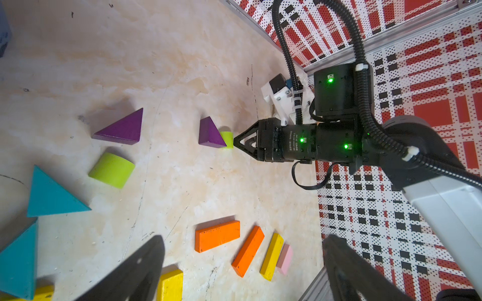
With depth measured from the camera, does `depth(the orange bar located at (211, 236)) < depth(the lime-green block located at (113, 169))` hold? Answer in JSON.
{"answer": "no"}
After the orange bar and the teal triangle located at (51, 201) trade places, the teal triangle ends up on which side of where it started in the image, left or right? Answer in JSON.
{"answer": "right"}
Would a camera move just long enough to touch the orange bar be too short to touch the lime-green block located at (113, 169)? Answer in JSON.
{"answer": "no"}
Reading the scene right to left like a line of text, which comes first, the lime-green block located at (113, 169) or the orange bar? Answer in JSON.
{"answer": "the orange bar"}
If y grows downward from the top of the photo, does the lime-green block located at (113, 169) have a smaller y than the orange bar? Answer in JSON.
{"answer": "yes"}
If you rotated this photo by 180 degrees, would the orange bar be the lower of the two, compared with the lime-green block located at (113, 169)? Answer in JSON.
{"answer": "no"}
